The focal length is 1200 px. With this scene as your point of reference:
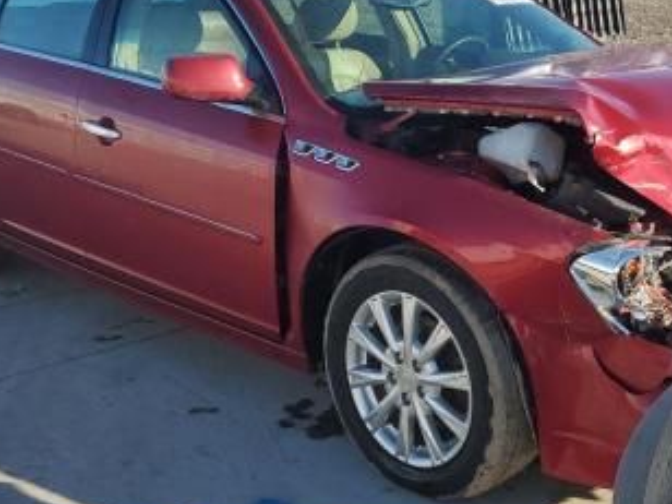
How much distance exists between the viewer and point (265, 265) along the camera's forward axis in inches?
154

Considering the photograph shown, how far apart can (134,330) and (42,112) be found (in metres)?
0.96

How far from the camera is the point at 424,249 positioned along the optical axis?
341cm

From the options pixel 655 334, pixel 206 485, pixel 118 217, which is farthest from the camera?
pixel 118 217

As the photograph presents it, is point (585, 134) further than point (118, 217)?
No

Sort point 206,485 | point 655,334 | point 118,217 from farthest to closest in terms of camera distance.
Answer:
1. point 118,217
2. point 206,485
3. point 655,334

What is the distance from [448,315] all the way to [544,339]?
295 millimetres

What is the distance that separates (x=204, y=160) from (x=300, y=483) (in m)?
1.12

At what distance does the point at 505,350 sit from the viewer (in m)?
3.22

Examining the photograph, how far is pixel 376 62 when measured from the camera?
13.5 feet

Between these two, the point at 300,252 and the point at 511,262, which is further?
the point at 300,252

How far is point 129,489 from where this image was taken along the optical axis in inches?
147

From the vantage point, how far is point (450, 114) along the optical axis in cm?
352

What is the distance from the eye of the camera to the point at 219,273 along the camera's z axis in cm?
409

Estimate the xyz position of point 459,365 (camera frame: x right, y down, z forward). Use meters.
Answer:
(0.35, 0.32, 3.37)

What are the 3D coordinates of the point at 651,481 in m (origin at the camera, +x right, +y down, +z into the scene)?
(0.68, 0.50, 2.56)

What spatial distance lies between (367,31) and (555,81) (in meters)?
1.02

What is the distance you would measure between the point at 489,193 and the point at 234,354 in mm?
1822

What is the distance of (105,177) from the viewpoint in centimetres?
450

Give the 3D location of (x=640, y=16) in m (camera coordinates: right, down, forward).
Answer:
(5.03, -3.91, 19.34)

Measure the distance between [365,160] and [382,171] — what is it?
8 centimetres

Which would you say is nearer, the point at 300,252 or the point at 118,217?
the point at 300,252

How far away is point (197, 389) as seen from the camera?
4442 millimetres
